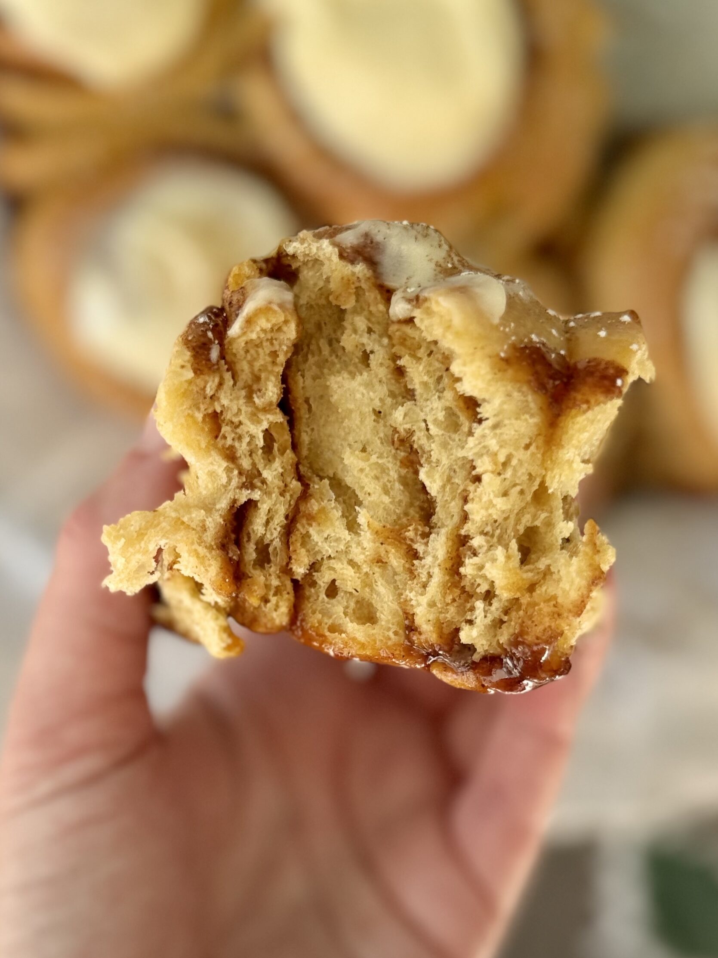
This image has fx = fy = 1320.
Judging from the image, how far is the blurred cinnamon roll in background seen at [138, 264] from the surface at [507, 261]?

~4.2 inches

Who's closer to the camera, the blurred cinnamon roll in background seen at [138, 264] or the surface at [183, 377]?

the surface at [183, 377]

I want to know how far the surface at [550, 553] is from the camera.

~8.8 inches

